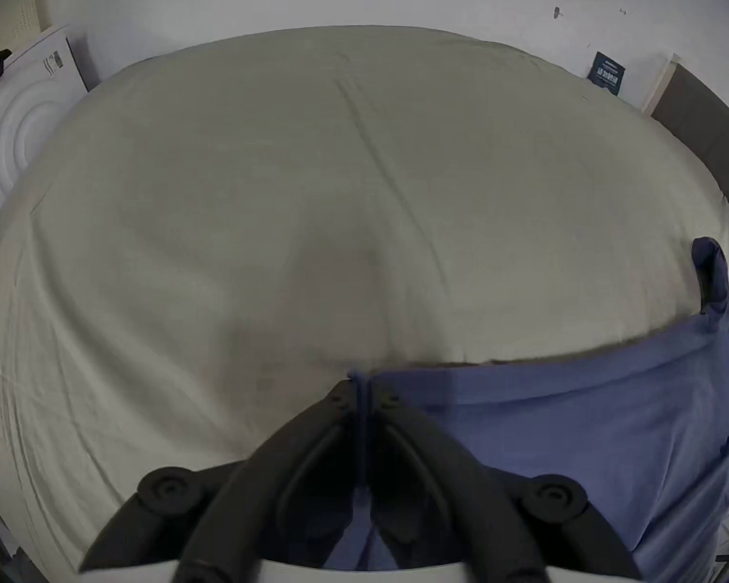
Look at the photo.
(1) Say the depth of the spot at <471, 202>. Report lengths in m. A rough figure will do. Tell me briefly.
Solution: 0.16 metres, roughly.
(2) Find the distance between the spot at <359, 235> and the camera. Report lengths in m. A rough figure will do. Tell me briefly.
Solution: Roughly 0.15 metres.
(3) From the camera's point of view, how much farther is the spot at <519, 59> than the spot at <175, 138>, in m? A rough figure will do. Answer in a sentence.
Solution: It's 0.21 metres farther away.
(4) So how far is the spot at <270, 62> from the spot at <471, 202>, in m? A rough figure will do. Answer in a sentence.
Solution: They're about 0.38 metres apart.
(5) Along the viewing direction, how far away is the spot at <270, 62>, in m? A rough figure will do. Tell me briefly.
Solution: About 0.29 metres from the camera.
